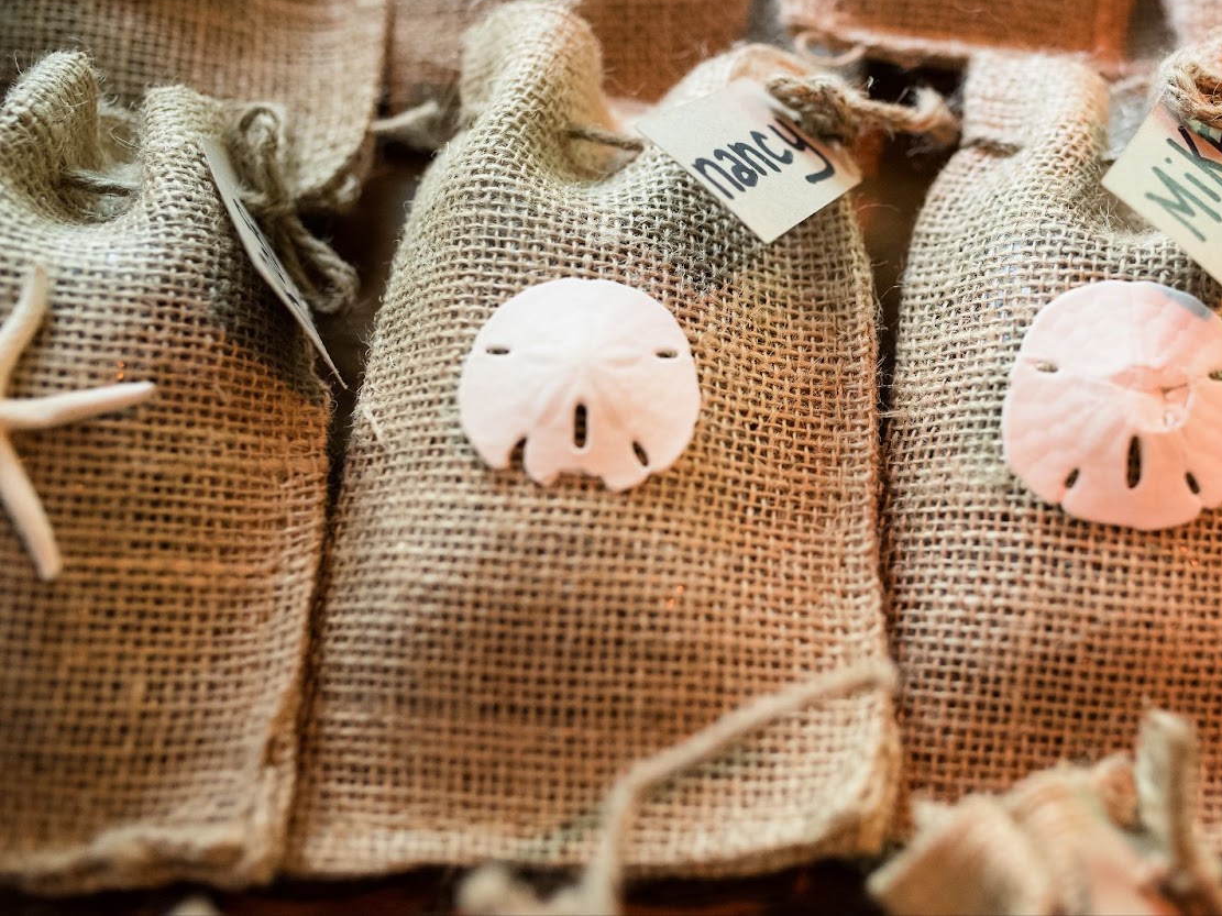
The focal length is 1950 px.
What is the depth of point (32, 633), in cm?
28.3
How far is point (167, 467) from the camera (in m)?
0.296
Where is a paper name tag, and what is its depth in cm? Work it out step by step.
Position in the image: (263, 250)
Edge pixels: (202, 143), (343, 387)
Size in the image = √((343 - 202)² + (387 - 143)²) = 282 px
Physical size ≈ 4.5 cm
Depth = focal length · physical size / size in the image = 1950 · 4.5 / 282 = 31.1 cm
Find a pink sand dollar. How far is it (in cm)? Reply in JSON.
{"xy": [1131, 407], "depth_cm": 30.1}
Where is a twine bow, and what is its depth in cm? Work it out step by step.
Position in the image: (284, 210)
Edge pixels: (240, 114), (334, 311)
Size in the image = √((334 - 240)² + (311 - 114)²) = 218 px
Physical size ≈ 3.8 cm
Depth = focal length · physical size / size in the image = 1950 · 3.8 / 218 = 34.0 cm
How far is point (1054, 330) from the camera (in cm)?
31.0
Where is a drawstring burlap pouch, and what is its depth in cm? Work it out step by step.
Position in the image: (590, 570)
Edge pixels: (569, 8), (576, 859)
Size in the image = √((576 - 569)² + (859 - 8)²) = 851 px
Physical size ≈ 13.1 cm
Depth = focal length · physical size / size in the image = 1950 · 13.1 / 851 = 30.0 cm
